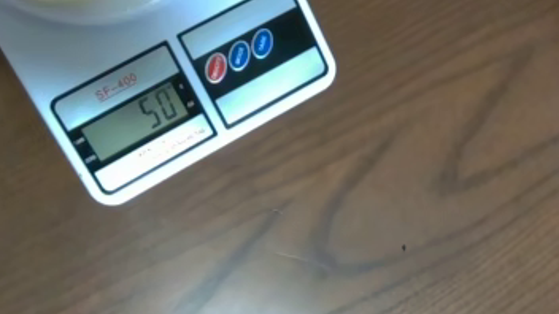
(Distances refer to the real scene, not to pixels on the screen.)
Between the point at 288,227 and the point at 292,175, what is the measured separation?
3.1 cm

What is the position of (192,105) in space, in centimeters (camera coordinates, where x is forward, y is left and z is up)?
(27.5, 4.6, 2.7)

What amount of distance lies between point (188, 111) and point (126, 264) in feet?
0.299

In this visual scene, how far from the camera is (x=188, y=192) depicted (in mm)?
290

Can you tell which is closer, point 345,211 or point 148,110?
point 148,110

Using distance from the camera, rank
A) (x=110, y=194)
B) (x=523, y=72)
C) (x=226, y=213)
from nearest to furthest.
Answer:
(x=110, y=194) → (x=226, y=213) → (x=523, y=72)

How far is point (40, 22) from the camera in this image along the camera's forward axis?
0.252 m

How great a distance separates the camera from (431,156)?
32.5 centimetres

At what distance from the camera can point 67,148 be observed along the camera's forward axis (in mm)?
258

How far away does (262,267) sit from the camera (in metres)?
0.298

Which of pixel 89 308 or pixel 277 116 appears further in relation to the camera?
pixel 277 116

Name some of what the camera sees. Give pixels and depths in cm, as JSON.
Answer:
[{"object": "display", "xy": [140, 113], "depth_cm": 26.9}]

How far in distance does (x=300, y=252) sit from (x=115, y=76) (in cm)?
14.3

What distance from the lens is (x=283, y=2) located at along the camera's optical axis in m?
0.287

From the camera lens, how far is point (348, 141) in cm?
31.3

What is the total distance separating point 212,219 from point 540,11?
253 mm

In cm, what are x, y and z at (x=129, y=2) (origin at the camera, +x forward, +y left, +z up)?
(25.3, 7.3, 7.5)

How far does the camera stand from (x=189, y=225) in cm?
28.9
